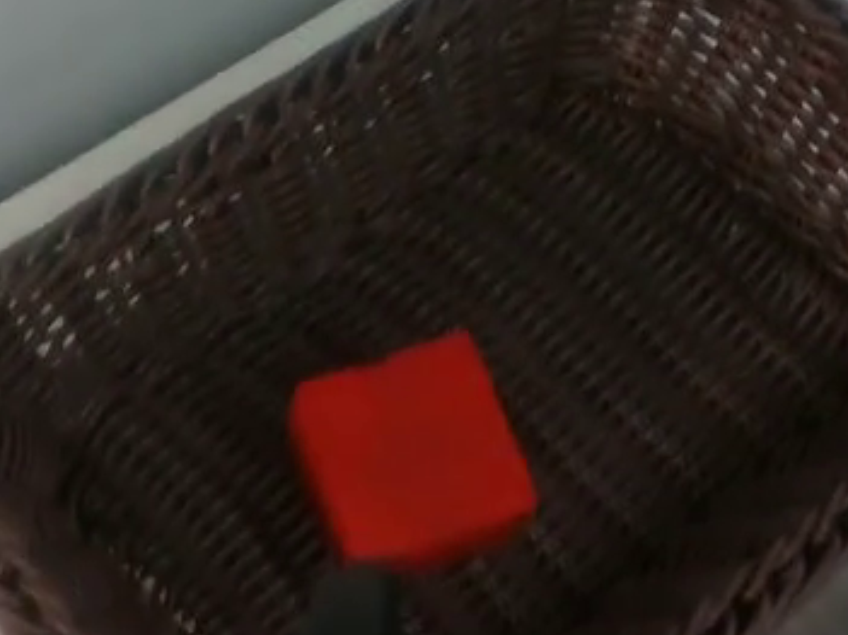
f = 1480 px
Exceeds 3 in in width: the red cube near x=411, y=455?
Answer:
no
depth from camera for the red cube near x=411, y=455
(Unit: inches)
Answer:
14.4
